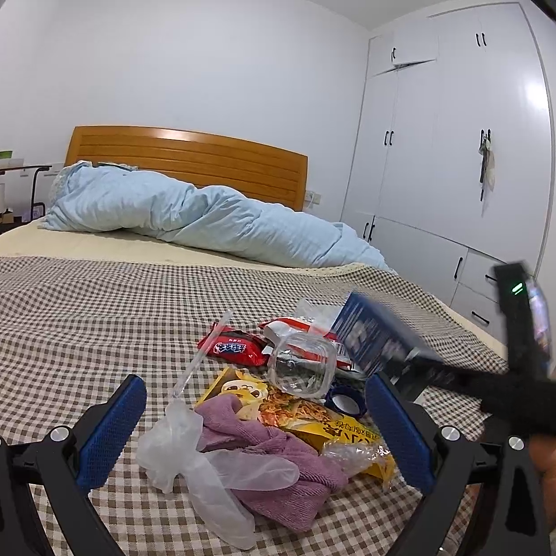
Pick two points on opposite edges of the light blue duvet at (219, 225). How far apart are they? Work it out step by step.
Physical size ~ 22.9 cm
Edges: (216, 251), (226, 186)
Apparent size = sqrt((226 - 216)**2 + (251 - 186)**2) = 66 px
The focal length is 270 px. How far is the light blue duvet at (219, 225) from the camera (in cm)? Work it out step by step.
Distance = focal length * physical size / apparent size = 270 * 22.9 / 66 = 93.7 cm
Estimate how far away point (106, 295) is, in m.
0.488
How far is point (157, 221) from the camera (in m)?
0.933
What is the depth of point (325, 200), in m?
2.121
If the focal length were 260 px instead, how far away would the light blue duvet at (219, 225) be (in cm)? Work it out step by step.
Distance = focal length * physical size / apparent size = 260 * 22.9 / 66 = 90.2 cm
